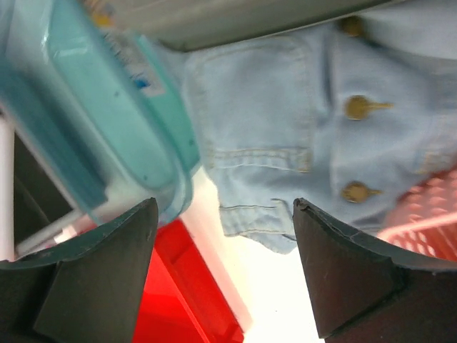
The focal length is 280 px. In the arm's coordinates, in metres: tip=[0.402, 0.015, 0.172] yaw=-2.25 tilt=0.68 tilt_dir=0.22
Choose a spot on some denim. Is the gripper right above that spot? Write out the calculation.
Denim: at (285, 121)
Going straight down, the gripper lands at: (301, 135)
Offset right in the image: about -0.015 m
Offset up in the image: about 0.010 m
Image right, in the arm's axes = (cos(yaw), sin(yaw)) = (cos(-2.25), sin(-2.25)) = (-0.628, -0.778)
Image up, in the arm's axes = (-sin(yaw), cos(yaw)) = (0.778, -0.628)
Move = offset right * image right + offset up * image up = -0.015 * (-0.628, -0.778) + 0.010 * (0.778, -0.628) = (0.017, 0.005) m
Target = tip + move = (0.402, 0.015) + (0.017, 0.005) = (0.419, 0.020) m
Distance to move = sqrt(0.017^2 + 0.005^2) = 0.018 m
Lined up (within 0.02 m)? 0.018 < 0.02, so yes
